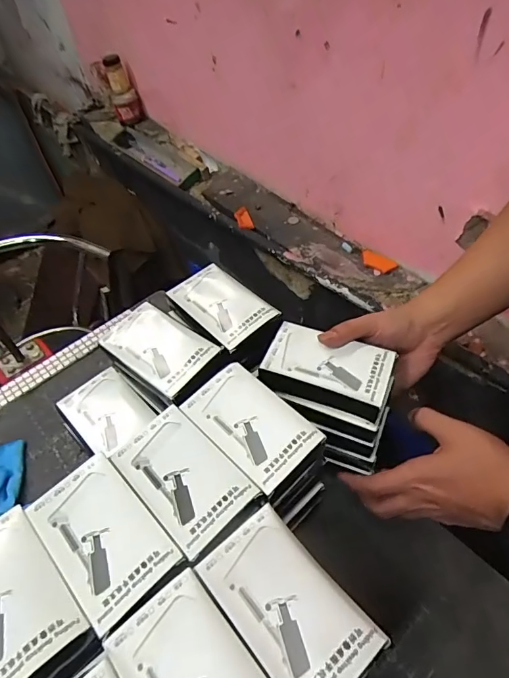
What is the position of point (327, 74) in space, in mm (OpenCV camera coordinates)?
(123, -444, 740)

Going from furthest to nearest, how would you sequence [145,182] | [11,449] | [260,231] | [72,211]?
[72,211], [145,182], [260,231], [11,449]

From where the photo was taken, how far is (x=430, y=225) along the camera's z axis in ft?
2.428

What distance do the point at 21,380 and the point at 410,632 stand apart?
537 millimetres

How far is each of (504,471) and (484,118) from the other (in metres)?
0.481

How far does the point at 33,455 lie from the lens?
525 millimetres

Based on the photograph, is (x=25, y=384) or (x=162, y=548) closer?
(x=162, y=548)

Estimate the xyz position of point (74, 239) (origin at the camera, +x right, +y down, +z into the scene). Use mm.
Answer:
(-447, -248, 1096)

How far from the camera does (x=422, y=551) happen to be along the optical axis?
0.423 metres

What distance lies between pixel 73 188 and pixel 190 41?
62.5cm

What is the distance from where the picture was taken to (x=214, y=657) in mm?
270

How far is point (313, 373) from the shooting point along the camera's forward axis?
401 millimetres

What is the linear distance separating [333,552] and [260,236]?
0.667 m

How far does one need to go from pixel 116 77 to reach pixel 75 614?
1.392 m

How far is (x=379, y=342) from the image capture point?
43.1cm

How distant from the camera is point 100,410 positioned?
45.6cm

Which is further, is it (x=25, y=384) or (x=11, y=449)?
(x=25, y=384)

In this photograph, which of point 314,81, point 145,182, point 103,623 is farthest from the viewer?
point 145,182

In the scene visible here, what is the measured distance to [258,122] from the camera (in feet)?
3.565

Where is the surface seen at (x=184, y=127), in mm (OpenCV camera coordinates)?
(-200, -603, 1258)

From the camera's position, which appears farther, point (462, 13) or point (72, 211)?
point (72, 211)

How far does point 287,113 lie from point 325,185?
15.7cm

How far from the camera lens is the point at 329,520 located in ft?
1.431
